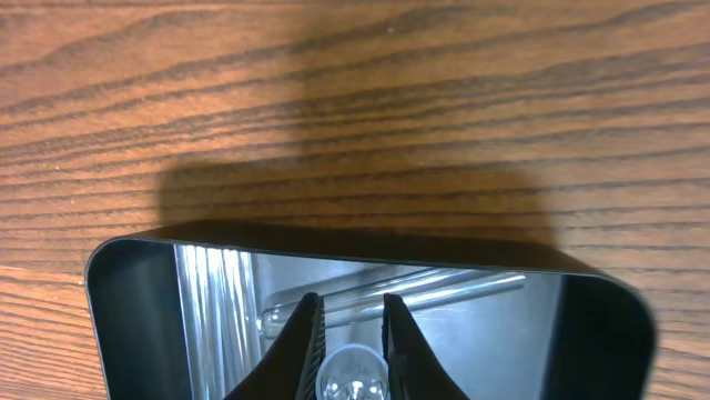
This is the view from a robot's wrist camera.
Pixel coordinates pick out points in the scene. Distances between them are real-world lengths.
* **the spot at pixel 47,127 to the spot at pixel 637,146 straight line:** 25.2 centimeters
* **d(the spot at pixel 39,115, the spot at pixel 253,165):** 10.9 centimeters
* **the spot at pixel 374,379 depth:** 11.4 centimeters
* **sensor-to-spot at pixel 253,165 distance:** 15.7 centimeters
* **depth reading for the spot at pixel 637,146:** 13.0 centimeters
* **the spot at pixel 39,115 z distance from camera:** 17.0 centimeters
